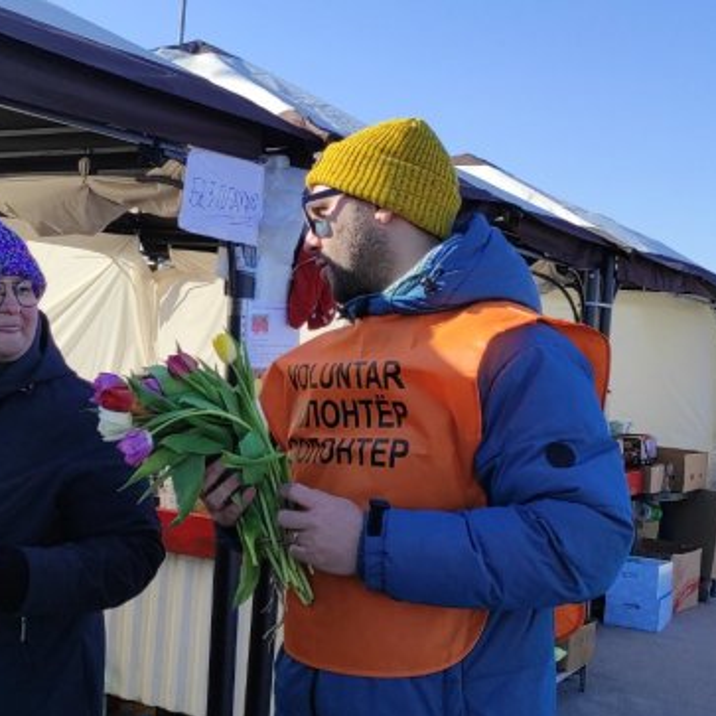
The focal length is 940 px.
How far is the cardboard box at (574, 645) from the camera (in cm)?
533.8
